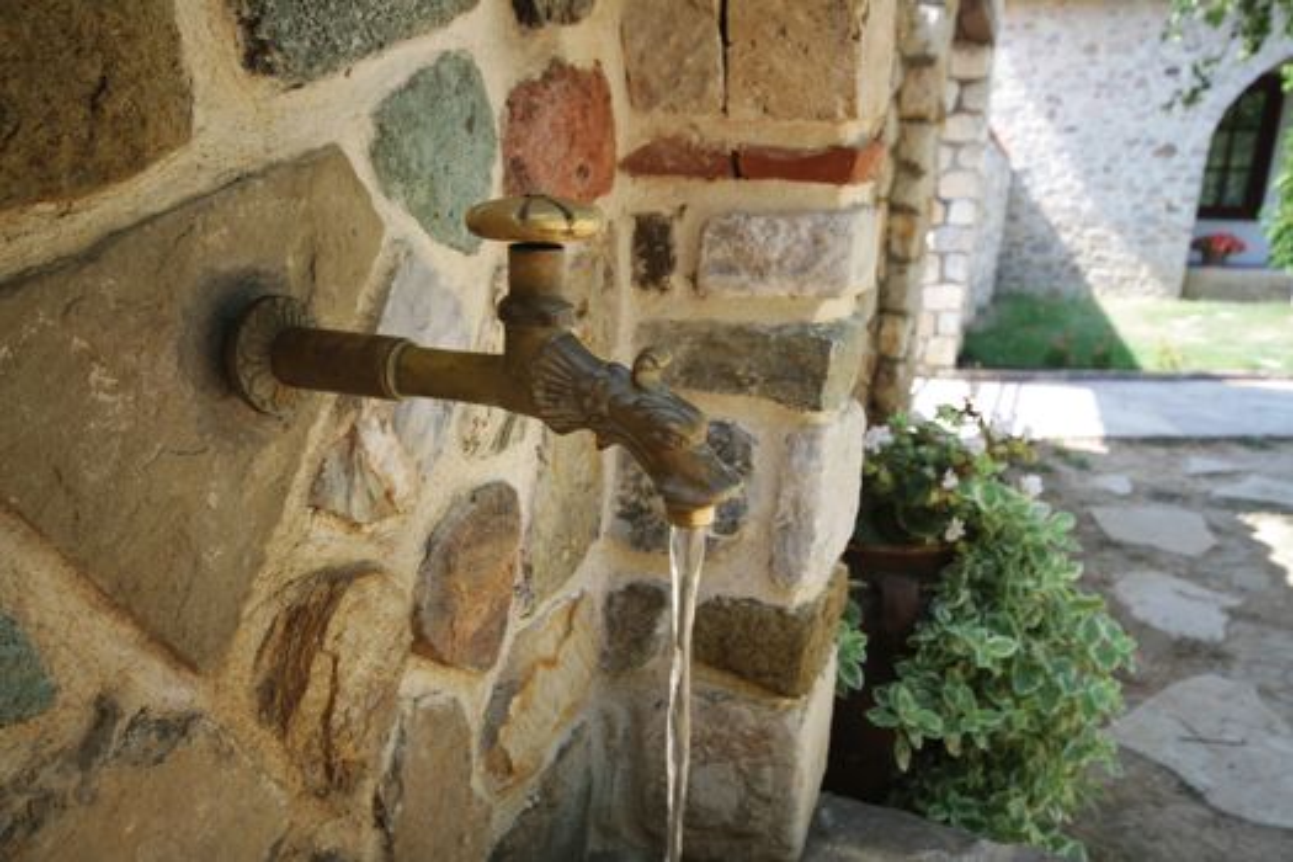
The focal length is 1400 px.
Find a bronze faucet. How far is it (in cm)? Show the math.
Position in the image: (513, 373)
Edge pixels: (252, 309), (700, 412)
Size in pixels = sqrt((700 - 252)**2 + (412 - 309)**2) = 460 px
Physical size ~ 19.4 cm
Distance from the camera = focal length * physical size / size in pixels = 1400 * 19.4 / 460 = 59.0 cm
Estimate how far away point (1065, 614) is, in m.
1.410
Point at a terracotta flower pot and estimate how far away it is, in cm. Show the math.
Position in the image: (885, 648)
Edge pixels: (850, 796), (905, 545)
Size in pixels = sqrt((905 - 850)**2 + (796 - 545)**2) = 257 px
Physical size ~ 25.1 cm
Distance from the camera = focal length * physical size / size in pixels = 1400 * 25.1 / 257 = 136.7 cm
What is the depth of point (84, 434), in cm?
53.9
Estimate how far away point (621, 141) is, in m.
0.891
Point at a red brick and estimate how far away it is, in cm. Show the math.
Position in the image: (813, 163)
Edge pixels: (737, 163), (882, 163)
Size in pixels = 882 - 737 = 145 px
Physical size ~ 9.2 cm
Distance from the camera = focal length * physical size / size in pixels = 1400 * 9.2 / 145 = 88.8 cm
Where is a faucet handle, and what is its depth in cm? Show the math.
Position in the image: (535, 220)
Edge pixels: (469, 217), (604, 220)
Size in pixels = sqrt((604 - 469)**2 + (220 - 217)**2) = 135 px
Physical size ~ 5.5 cm
Distance from the camera = focal length * physical size / size in pixels = 1400 * 5.5 / 135 = 57.0 cm
